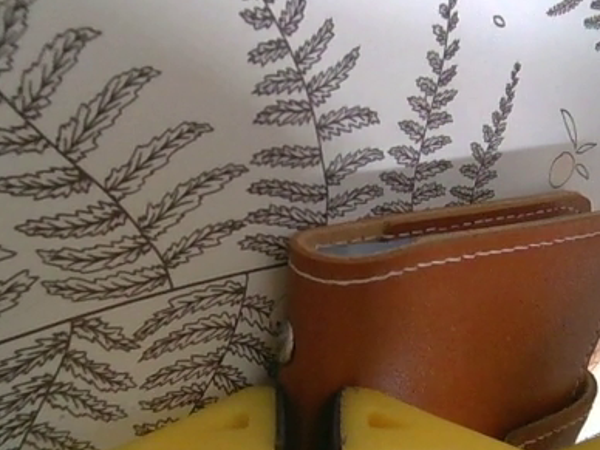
Operator: Checking: how far is the card holder at (461, 319) from the pale blue strip at (362, 246) in cm? Answer in a sentence.
Robot: As the crow flies, the card holder at (461, 319) to the pale blue strip at (362, 246) is 2.1 centimeters.
Operator: Please report the distance between the lens and the spot at pixel (427, 122). Answer in cm. Answer in a sentence.
Robot: The range from the camera to the spot at pixel (427, 122) is 9.7 centimeters.
Operator: Find the depth of the pale blue strip at (362, 246). Answer in cm. Answer in a sentence.
Robot: From the lens, the pale blue strip at (362, 246) is about 8.9 centimeters away.
Operator: I'd like to know the distance between the spot at pixel (427, 122) and the spot at pixel (138, 280). Answer in cm. Answer in a sentence.
Robot: distance from the spot at pixel (427, 122) to the spot at pixel (138, 280) is roughly 5.1 centimeters
Operator: Of the spot at pixel (138, 280) and the spot at pixel (583, 444), which has the smaller depth? Answer in a sentence.
Robot: Between the spot at pixel (138, 280) and the spot at pixel (583, 444), the one closer to the camera is the spot at pixel (138, 280).
Operator: Depth estimate for the spot at pixel (458, 99), please. Answer in cm. Answer in a sentence.
Robot: The estimated depth of the spot at pixel (458, 99) from the camera is 9.9 centimeters.
